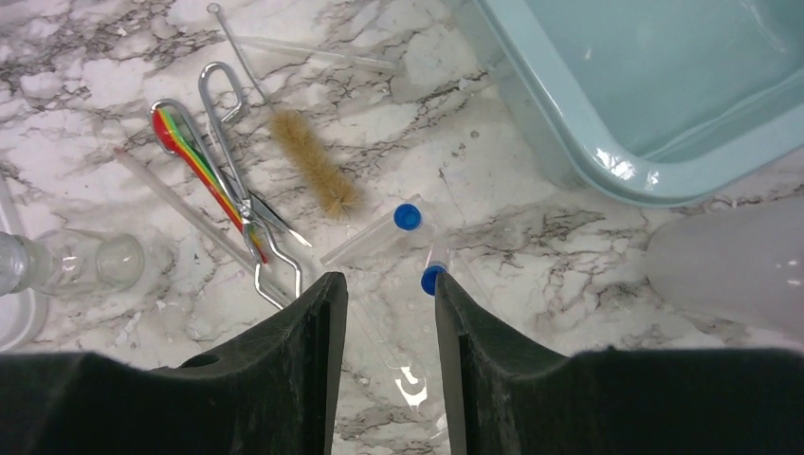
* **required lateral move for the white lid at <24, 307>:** left
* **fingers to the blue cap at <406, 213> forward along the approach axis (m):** 0.06
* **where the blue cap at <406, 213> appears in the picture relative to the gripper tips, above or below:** above
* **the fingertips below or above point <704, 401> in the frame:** above
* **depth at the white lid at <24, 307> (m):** 0.32
